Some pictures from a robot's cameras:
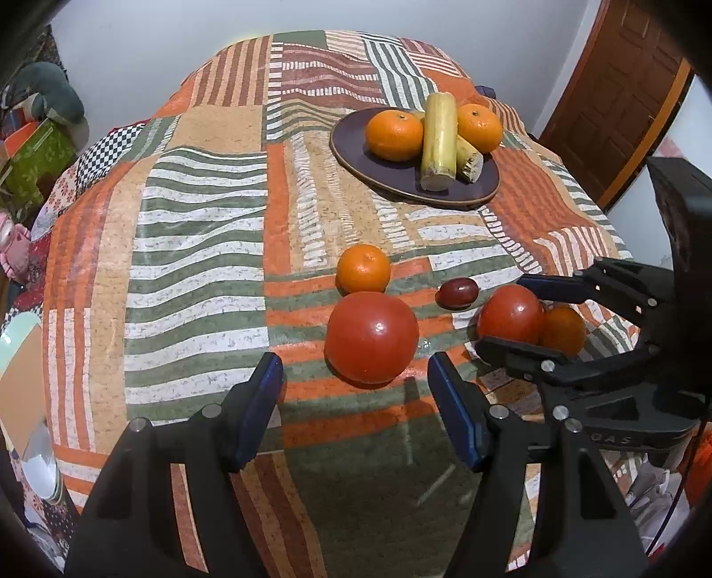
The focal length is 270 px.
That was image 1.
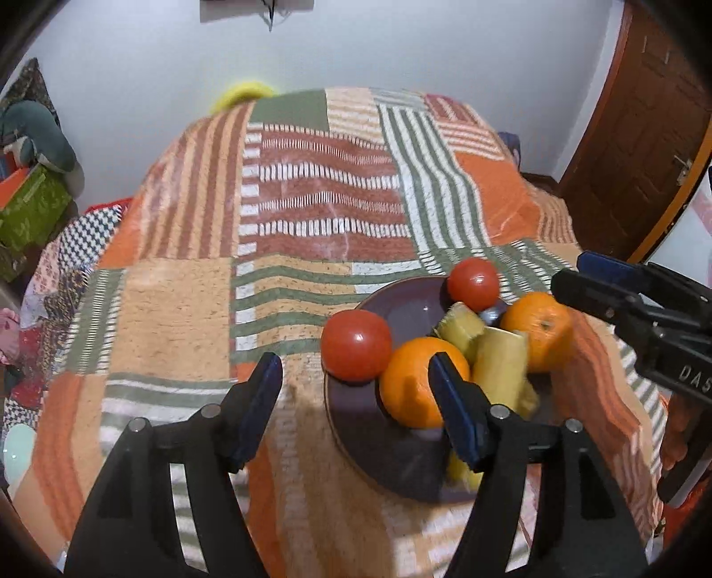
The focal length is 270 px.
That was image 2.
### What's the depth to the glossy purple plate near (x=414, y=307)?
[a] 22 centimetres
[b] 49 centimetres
a

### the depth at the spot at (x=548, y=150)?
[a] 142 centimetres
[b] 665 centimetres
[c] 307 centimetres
a

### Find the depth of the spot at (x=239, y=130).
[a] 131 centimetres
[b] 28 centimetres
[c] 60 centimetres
b

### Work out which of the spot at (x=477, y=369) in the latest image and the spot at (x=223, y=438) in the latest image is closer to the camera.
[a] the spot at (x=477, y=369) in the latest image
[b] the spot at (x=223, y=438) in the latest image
b

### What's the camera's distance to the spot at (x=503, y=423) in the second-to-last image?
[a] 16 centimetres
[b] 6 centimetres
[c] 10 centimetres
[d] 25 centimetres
b

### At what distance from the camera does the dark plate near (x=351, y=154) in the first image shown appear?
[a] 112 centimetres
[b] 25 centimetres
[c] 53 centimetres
b

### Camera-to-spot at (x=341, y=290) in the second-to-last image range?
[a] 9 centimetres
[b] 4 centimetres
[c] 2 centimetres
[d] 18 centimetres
d

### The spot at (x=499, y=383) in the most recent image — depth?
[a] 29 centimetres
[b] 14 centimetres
b

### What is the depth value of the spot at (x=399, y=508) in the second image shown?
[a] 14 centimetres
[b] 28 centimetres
a

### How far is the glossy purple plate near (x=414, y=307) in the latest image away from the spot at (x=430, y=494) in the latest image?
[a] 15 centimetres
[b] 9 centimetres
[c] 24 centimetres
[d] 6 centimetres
a

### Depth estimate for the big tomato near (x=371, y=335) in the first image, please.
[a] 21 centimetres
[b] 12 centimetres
b

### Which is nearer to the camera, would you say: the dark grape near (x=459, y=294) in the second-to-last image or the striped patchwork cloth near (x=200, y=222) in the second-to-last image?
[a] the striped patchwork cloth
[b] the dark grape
b

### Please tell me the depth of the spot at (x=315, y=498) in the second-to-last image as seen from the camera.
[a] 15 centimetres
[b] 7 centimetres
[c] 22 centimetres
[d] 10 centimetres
d

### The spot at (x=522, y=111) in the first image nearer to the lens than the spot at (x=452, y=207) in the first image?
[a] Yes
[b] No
b

